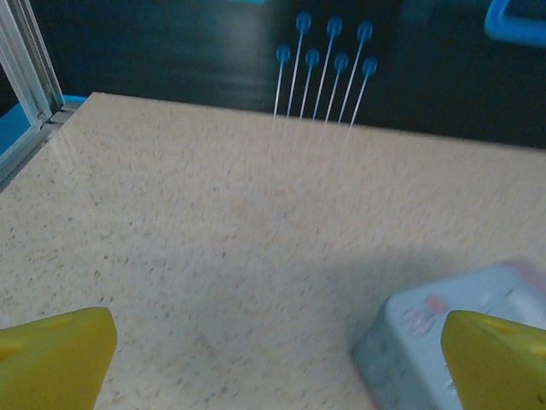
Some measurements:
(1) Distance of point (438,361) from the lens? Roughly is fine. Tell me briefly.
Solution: It's roughly 175 mm from the lens.
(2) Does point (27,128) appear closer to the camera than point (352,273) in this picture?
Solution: no
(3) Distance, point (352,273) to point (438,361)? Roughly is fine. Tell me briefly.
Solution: They're about 126 mm apart.
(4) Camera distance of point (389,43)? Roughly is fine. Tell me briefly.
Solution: 400 mm.
